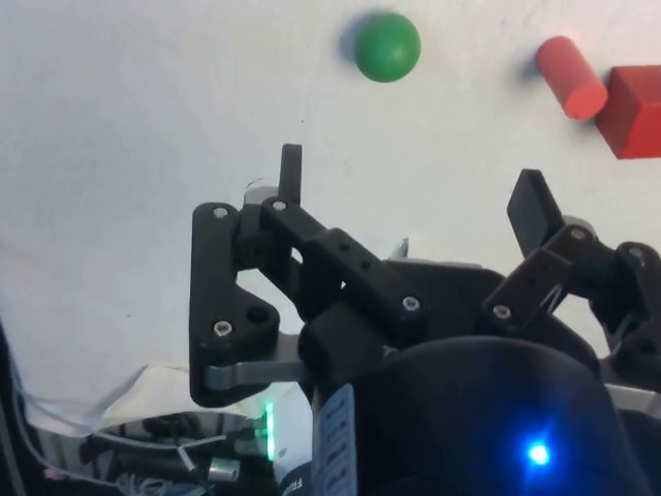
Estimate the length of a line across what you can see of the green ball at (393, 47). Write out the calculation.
Actual size ≈ 4.2 cm
Edge pixels: (354, 47), (419, 47)
Apparent size = 419 − 354 = 65 px
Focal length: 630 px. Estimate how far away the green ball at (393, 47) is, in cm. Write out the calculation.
Depth = focal length × actual size / apparent size = 630 × 4.2 / 65 = 40.7 cm
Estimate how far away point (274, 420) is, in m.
0.71
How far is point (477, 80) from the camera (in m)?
0.47
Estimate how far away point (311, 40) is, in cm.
43.4
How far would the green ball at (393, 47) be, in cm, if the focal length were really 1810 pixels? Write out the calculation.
Depth = focal length × actual size / apparent size = 1810 × 4.2 / 65 = 117.0 cm
